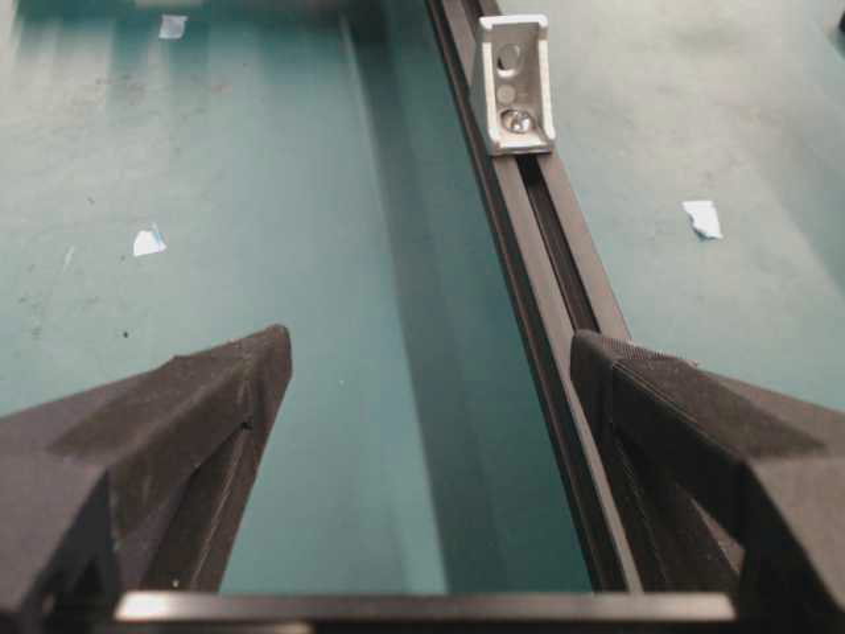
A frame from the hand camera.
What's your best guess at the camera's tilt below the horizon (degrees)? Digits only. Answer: 49
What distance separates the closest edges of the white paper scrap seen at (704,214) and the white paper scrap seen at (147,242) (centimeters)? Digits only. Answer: 16.8
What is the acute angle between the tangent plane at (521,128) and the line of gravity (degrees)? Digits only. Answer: 84
